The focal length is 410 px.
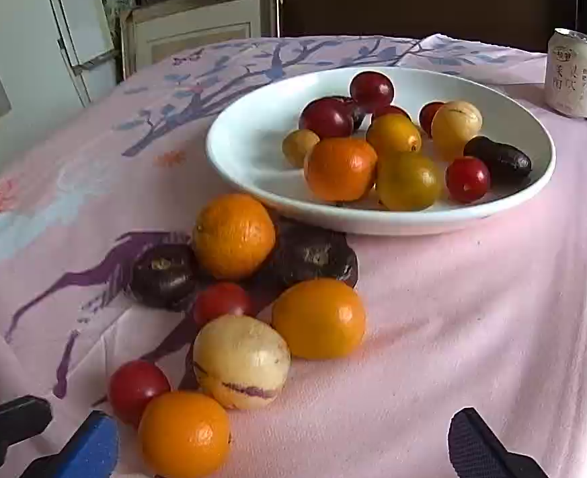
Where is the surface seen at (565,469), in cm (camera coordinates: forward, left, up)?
(11.9, -11.0, -8.6)

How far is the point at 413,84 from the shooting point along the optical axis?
37.4 cm

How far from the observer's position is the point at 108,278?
251 mm

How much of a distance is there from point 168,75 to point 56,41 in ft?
3.221

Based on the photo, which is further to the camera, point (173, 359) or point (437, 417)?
point (173, 359)

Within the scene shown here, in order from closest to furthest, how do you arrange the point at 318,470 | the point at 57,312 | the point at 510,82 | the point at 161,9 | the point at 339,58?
the point at 318,470
the point at 57,312
the point at 510,82
the point at 339,58
the point at 161,9

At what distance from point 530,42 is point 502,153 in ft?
3.264

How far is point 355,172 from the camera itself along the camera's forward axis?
0.764 feet

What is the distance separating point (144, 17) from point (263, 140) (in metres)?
1.329

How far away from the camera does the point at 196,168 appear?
0.340 metres

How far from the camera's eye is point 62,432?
16.4 cm

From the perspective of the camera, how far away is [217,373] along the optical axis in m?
0.153

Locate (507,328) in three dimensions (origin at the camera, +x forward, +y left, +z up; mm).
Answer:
(180, -105, -41)

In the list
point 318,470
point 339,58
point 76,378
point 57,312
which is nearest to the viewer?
point 318,470

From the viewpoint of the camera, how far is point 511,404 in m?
0.148

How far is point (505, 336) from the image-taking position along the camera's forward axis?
17.7 cm

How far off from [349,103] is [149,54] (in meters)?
1.309

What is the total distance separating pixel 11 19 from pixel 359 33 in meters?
1.133

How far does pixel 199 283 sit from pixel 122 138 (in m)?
0.277

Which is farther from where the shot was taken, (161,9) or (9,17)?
(161,9)

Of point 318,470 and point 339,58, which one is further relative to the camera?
point 339,58

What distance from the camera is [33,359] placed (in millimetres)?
205

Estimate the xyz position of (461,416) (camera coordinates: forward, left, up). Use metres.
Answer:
(0.098, -0.046, -0.047)
